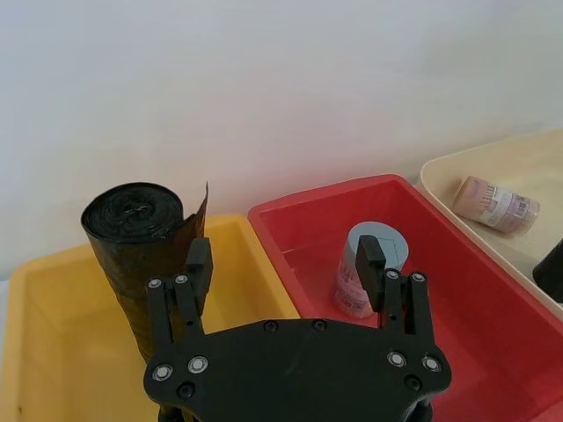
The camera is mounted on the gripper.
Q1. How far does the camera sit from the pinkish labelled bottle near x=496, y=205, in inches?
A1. 16.8 inches

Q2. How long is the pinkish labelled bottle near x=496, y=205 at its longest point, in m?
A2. 0.097 meters

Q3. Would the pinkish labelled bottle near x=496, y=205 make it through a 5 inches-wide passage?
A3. Yep

